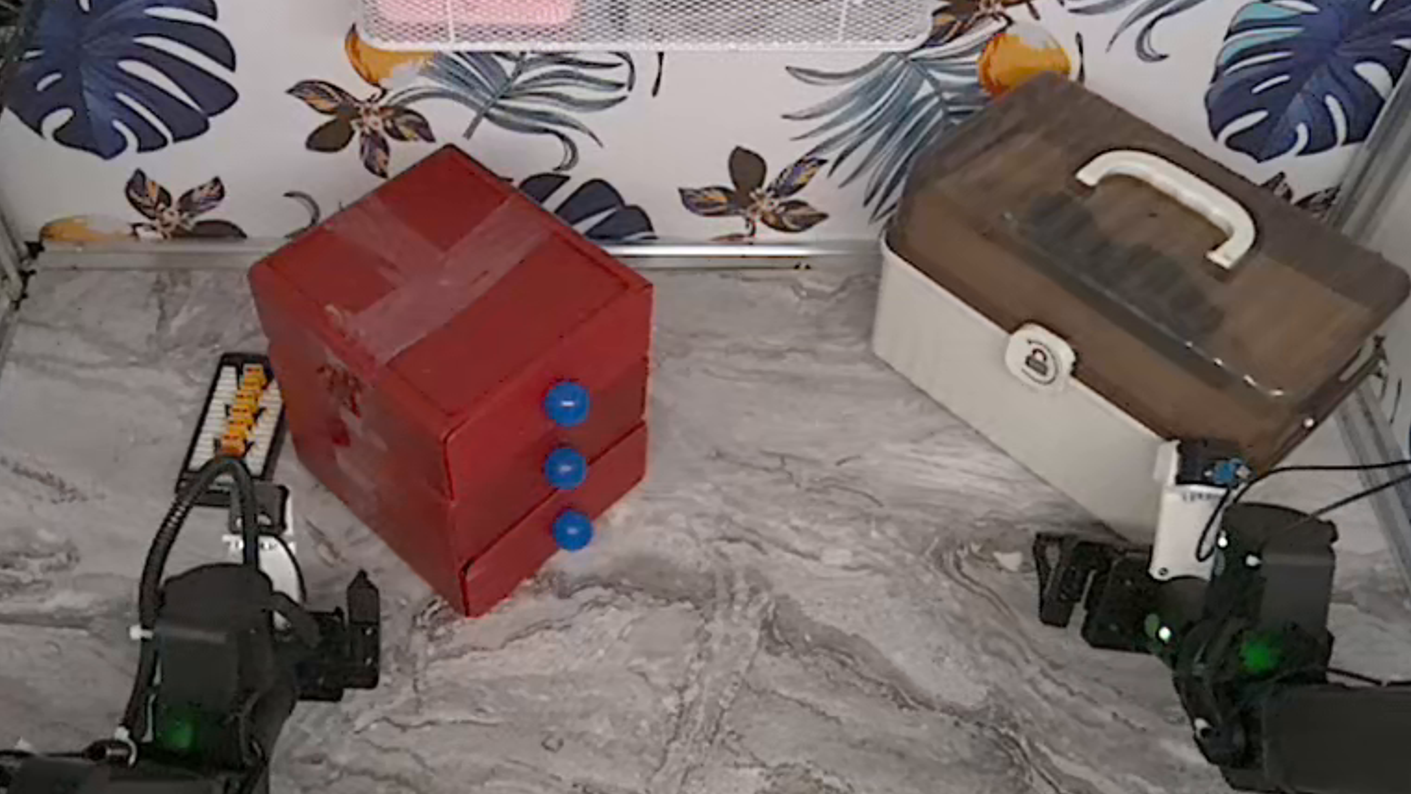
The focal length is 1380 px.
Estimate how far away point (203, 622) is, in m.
0.725
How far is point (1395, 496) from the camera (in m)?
1.116
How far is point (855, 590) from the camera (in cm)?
102.2
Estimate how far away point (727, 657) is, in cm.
99.1
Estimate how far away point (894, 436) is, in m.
1.120
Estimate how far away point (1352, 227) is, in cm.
120.0
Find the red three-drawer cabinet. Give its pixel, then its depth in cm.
(468, 377), 87.0 cm
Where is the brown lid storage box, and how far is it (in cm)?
(1052, 262), 95.2 cm
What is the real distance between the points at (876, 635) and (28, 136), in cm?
80.9
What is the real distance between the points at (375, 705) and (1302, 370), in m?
0.654
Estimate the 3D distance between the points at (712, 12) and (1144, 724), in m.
0.571
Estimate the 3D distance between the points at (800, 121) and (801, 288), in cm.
14.6
